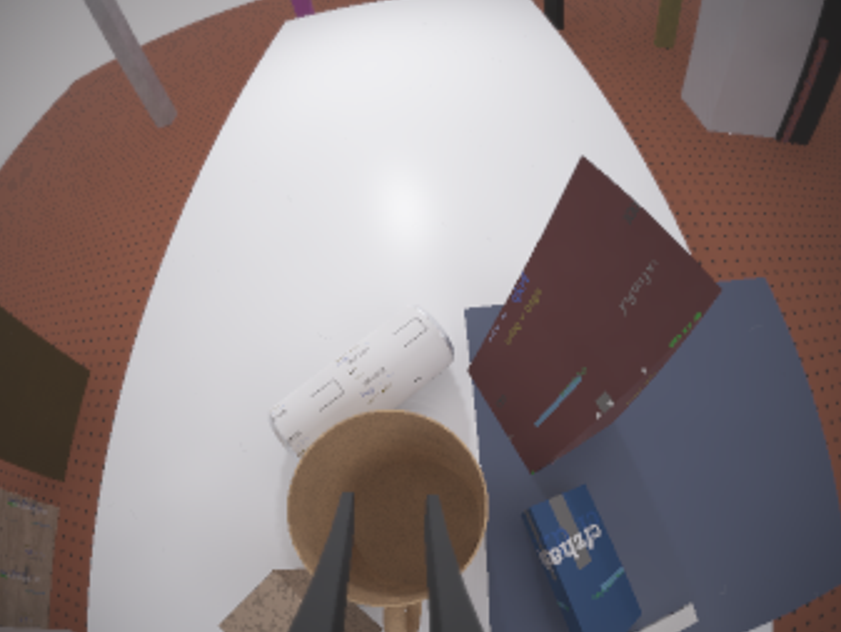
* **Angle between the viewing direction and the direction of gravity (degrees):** 32°
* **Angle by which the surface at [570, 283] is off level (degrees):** 67°
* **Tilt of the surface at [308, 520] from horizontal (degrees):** 90°
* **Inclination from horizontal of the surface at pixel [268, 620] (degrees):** 0°
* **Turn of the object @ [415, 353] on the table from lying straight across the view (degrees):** 39°
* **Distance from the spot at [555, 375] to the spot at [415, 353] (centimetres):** 9 centimetres
